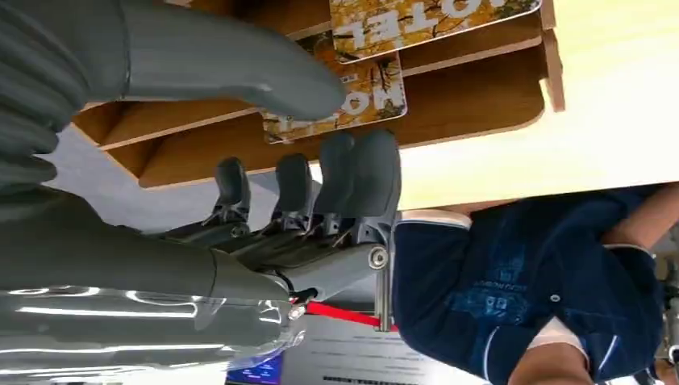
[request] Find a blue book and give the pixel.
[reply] I can't tell, because I don't see any blue book.
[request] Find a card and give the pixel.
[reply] (364, 100)
